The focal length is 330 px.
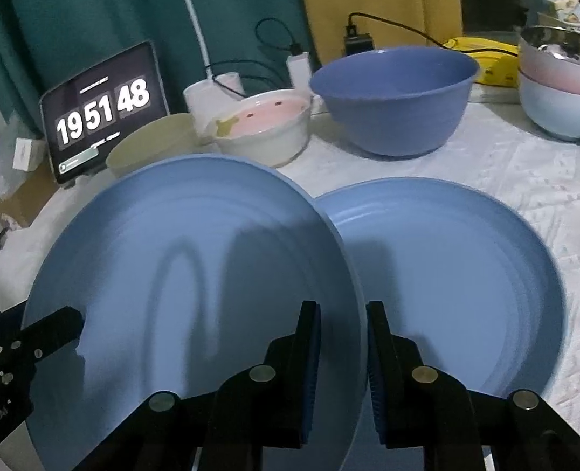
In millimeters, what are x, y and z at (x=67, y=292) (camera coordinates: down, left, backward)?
(35, 137, -167)

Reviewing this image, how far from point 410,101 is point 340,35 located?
0.267 meters

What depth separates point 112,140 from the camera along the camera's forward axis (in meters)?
0.483

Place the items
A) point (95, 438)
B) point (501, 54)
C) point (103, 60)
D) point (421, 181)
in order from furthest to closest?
point (103, 60)
point (501, 54)
point (421, 181)
point (95, 438)

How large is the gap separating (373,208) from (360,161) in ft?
0.346

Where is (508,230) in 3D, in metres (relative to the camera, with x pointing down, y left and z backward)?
(-0.002, -0.131, -0.169)

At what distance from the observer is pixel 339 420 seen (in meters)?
0.100

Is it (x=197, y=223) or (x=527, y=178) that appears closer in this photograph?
(x=197, y=223)

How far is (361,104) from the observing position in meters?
0.240

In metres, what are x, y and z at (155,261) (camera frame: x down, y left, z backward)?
(0.015, 0.076, -0.176)

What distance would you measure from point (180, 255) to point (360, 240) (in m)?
0.120

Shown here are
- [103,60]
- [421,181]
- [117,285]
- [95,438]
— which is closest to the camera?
[95,438]

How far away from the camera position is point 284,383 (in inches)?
3.08

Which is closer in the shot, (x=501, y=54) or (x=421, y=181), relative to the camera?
(x=421, y=181)

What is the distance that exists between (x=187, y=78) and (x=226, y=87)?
0.119 m

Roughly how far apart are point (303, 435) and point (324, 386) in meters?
0.048

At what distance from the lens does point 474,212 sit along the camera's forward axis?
0.627 ft

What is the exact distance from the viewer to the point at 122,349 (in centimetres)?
15.6

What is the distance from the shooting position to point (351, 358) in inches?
4.14

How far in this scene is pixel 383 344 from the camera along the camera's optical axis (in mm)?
90

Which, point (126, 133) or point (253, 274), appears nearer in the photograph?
point (253, 274)

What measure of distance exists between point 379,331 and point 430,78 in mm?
322

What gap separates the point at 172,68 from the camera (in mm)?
490
